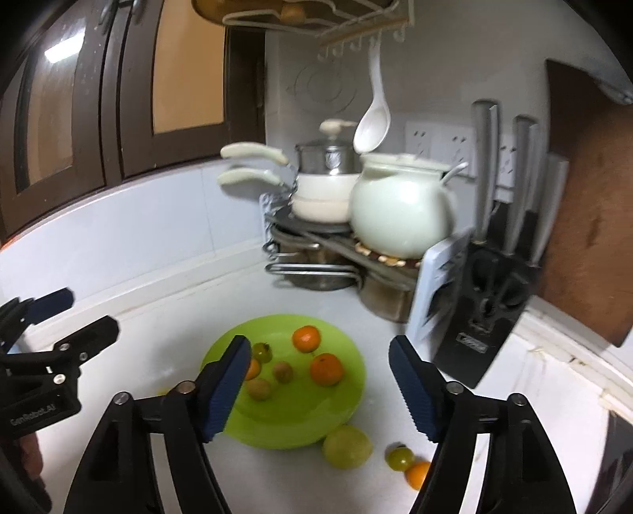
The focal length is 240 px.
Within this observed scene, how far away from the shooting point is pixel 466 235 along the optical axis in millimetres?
294

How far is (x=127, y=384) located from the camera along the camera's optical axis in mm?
255

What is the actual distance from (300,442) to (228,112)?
24.78 inches

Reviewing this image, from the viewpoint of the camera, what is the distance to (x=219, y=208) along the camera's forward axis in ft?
1.572

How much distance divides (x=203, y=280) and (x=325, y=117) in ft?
1.459

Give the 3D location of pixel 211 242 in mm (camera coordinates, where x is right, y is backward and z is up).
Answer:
(-240, -499, 65)

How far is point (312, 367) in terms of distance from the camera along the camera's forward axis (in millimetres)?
282

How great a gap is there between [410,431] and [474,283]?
0.183 m

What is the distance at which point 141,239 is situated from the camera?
0.393 metres

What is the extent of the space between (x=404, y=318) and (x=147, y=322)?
475 millimetres

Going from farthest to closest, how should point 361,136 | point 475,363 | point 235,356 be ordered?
point 361,136 > point 475,363 > point 235,356

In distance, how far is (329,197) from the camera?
1.298 feet

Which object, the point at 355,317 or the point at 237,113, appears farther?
the point at 237,113

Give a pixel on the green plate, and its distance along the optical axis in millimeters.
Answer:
(336, 419), 233 millimeters

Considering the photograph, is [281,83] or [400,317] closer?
[400,317]

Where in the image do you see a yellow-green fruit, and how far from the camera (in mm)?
(347, 446), 182 mm

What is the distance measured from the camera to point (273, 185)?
0.532 metres

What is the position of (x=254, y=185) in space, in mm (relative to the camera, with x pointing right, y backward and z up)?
(-145, -506, 193)

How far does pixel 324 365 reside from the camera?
27.7cm
